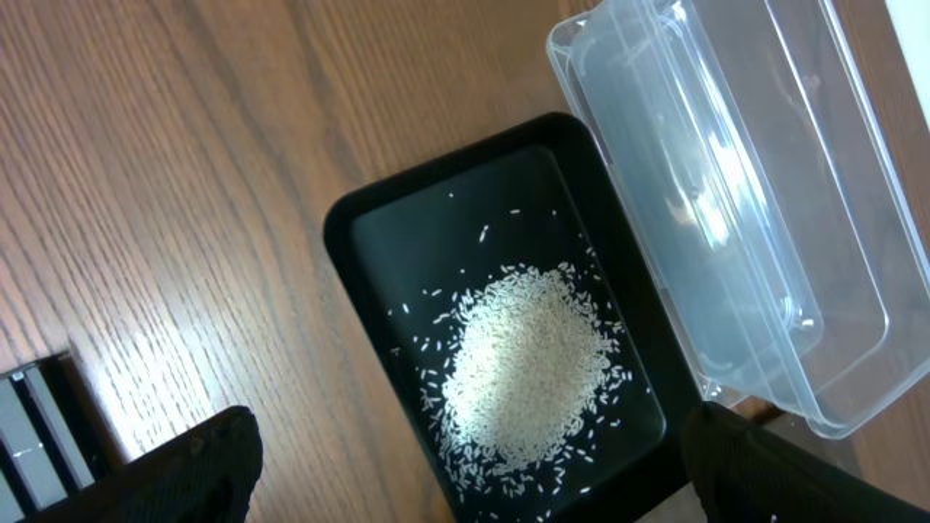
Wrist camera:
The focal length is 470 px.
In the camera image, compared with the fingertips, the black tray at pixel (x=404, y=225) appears higher.
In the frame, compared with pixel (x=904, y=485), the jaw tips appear higher.
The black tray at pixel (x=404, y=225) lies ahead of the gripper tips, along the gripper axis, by 220 millimetres.
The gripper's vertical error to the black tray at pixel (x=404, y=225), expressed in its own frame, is 43 millimetres down.
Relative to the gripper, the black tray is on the left.
